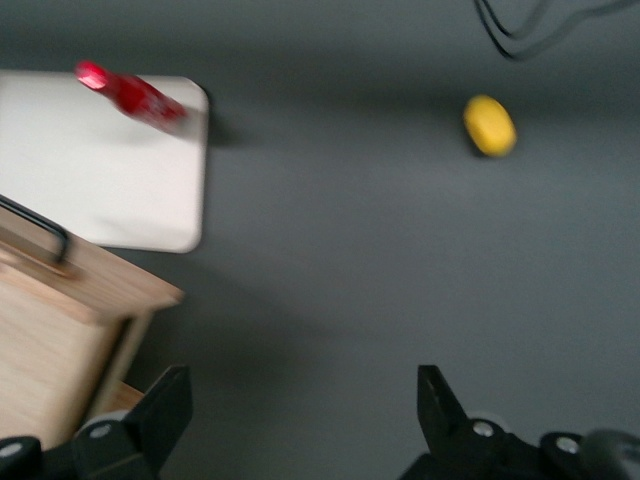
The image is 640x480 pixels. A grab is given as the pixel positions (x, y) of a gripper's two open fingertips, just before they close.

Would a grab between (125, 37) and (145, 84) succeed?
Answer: No

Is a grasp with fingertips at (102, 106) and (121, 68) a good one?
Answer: Yes

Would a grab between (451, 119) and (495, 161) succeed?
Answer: No

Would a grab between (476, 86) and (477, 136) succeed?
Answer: No

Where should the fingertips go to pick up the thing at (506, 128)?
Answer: [[460, 136], [513, 122]]

